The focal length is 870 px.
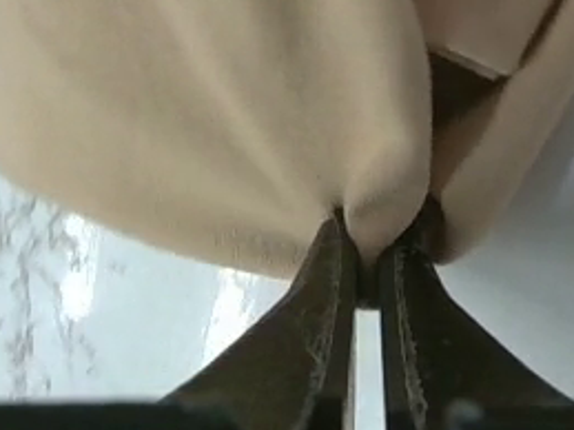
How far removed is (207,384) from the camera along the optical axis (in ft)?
0.28

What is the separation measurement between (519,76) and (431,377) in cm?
5.9

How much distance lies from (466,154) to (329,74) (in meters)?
0.03

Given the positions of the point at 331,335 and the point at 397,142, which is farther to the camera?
the point at 397,142

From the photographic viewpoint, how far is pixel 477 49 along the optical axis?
0.409 ft

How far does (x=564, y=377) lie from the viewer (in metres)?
0.15

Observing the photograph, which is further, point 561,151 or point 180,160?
point 180,160

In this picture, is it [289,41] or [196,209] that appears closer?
[289,41]

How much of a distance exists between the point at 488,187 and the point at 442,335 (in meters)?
0.04

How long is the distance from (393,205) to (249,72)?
1.24 inches

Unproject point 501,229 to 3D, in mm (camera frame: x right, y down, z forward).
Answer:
(37, 2, 146)

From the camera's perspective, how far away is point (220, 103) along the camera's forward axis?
14.7cm

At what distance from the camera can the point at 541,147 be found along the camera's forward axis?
13.5cm

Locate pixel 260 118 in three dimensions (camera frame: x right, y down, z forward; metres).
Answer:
(-0.004, -0.016, 0.141)

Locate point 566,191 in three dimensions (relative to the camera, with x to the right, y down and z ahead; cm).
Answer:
(4.5, -0.4, 13.6)

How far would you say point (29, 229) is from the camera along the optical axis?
0.805 ft

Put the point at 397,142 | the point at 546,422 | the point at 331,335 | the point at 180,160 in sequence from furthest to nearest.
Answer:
1. the point at 180,160
2. the point at 397,142
3. the point at 331,335
4. the point at 546,422

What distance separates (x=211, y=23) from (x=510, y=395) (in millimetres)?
82

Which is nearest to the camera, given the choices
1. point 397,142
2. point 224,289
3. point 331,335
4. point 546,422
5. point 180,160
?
point 546,422

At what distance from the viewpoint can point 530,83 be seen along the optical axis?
126 mm

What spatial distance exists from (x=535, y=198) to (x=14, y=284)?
0.17m

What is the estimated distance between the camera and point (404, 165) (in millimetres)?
126

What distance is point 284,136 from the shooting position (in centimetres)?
14.0
